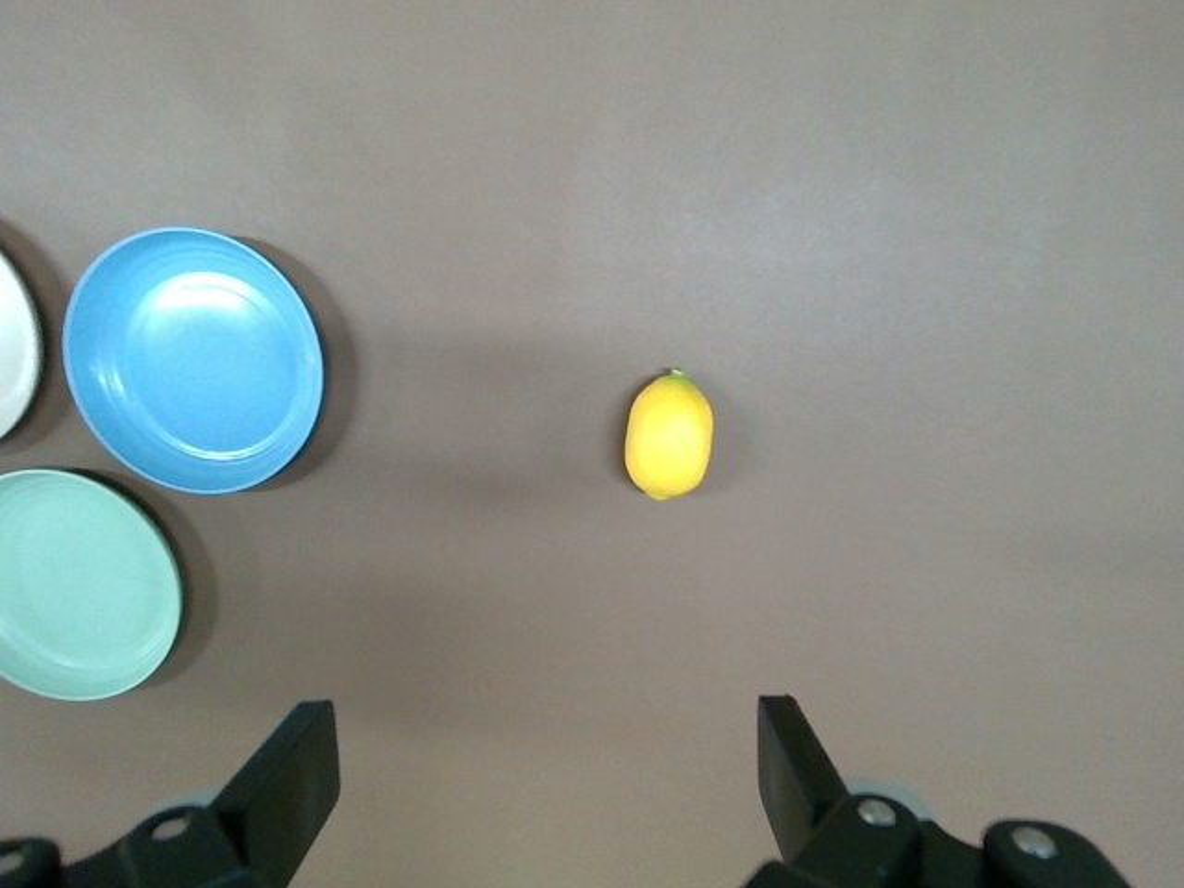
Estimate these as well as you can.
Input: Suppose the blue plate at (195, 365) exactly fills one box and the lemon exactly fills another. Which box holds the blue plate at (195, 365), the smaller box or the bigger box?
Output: The bigger box
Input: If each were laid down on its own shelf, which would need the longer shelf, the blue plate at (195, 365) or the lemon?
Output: The blue plate
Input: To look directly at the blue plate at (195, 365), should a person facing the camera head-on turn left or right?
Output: Right
